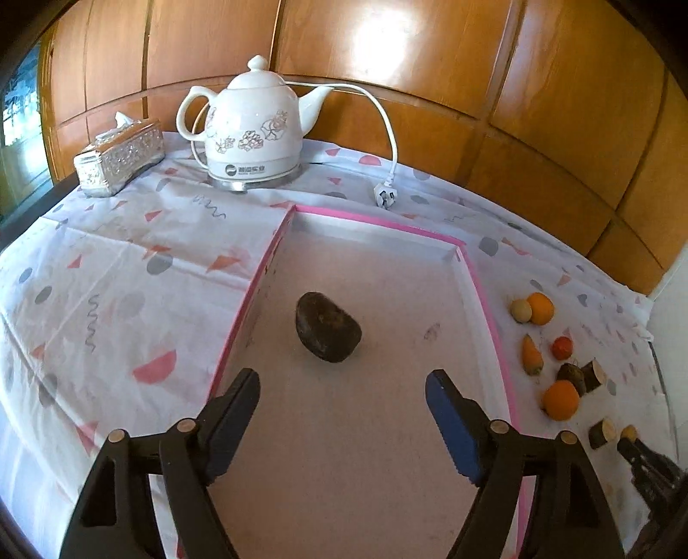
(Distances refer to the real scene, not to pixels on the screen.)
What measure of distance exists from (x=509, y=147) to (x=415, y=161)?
0.181 metres

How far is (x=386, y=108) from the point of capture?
1.165ft

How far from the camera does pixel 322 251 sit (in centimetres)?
25.1

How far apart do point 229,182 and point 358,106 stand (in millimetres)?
253

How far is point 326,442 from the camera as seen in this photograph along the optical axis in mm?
138

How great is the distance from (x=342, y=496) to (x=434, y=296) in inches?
7.24

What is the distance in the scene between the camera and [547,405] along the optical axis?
0.169m

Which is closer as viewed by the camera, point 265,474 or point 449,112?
point 265,474

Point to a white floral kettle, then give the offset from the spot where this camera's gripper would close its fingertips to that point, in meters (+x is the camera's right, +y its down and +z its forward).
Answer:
(254,125), offset (-0.108, -0.250, 0.132)

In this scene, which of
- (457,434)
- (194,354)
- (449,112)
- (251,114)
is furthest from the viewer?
(449,112)

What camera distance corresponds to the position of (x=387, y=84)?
0.322 meters

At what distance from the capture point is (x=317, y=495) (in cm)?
11.6

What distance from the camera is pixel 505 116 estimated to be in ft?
0.985

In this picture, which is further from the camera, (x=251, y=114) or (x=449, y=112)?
(x=449, y=112)

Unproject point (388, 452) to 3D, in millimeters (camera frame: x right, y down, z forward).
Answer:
(29, 93, 139)

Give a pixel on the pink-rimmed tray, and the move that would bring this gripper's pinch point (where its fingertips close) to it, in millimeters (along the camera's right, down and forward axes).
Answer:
(380, 401), offset (25, 32, 31)

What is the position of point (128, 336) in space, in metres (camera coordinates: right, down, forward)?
(-0.168, 0.030, 0.157)

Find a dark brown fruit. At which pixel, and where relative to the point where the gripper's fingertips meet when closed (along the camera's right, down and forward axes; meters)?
[328,326], offset (-0.008, -0.019, 0.025)

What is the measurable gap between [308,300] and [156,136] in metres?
0.492

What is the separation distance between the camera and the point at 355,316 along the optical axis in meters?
0.205

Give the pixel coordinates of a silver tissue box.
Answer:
(121, 159)
